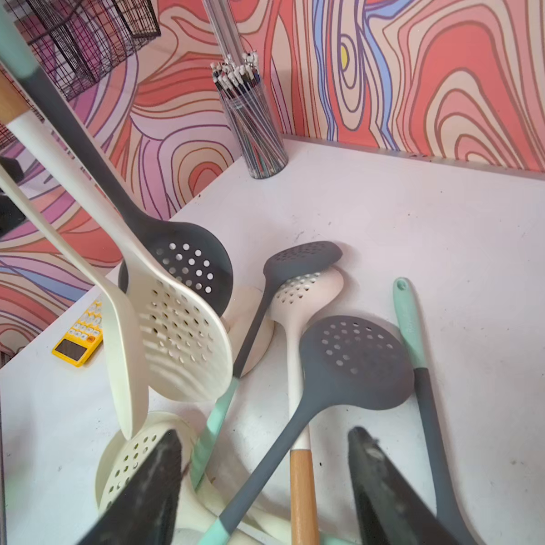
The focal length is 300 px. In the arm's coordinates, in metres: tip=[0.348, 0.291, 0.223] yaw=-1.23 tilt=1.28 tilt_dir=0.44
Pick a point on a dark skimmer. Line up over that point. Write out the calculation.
Dark skimmer: pixel (355, 363)
Going straight down, the gripper lands at: (353, 543)
Error right in the image ≈ 0.031 m
Error up in the image ≈ 0.107 m
Image right, in the arm's axes = (cos(yaw), sin(yaw)) = (cos(-1.23), sin(-1.23)) = (0.334, -0.942)
Image up, in the arm's axes = (-sin(yaw), cos(yaw)) = (0.942, 0.334)
Move = error right × image right + error up × image up = 0.031 × (0.334, -0.942) + 0.107 × (0.942, 0.334) = (0.111, 0.007) m
Target = tip + move = (0.348, 0.291) + (0.111, 0.007) = (0.459, 0.298) m
Distance to move = √(0.111² + 0.007²) = 0.111 m
Lined up already (within 0.02 m)? 0.111 ≥ 0.02, so no
